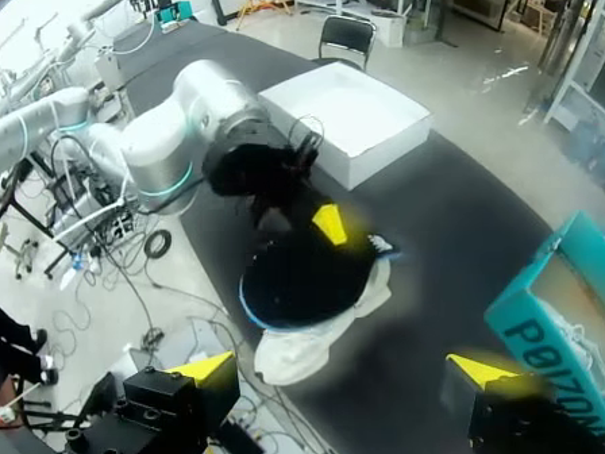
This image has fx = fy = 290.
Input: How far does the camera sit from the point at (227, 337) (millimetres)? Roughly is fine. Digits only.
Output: 1191
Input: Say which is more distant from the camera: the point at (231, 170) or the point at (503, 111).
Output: point at (503, 111)
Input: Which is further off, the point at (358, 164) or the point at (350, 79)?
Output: point at (350, 79)
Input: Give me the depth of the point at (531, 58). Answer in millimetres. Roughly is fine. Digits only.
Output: 2714
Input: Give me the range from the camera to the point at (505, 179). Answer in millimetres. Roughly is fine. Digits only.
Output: 1598
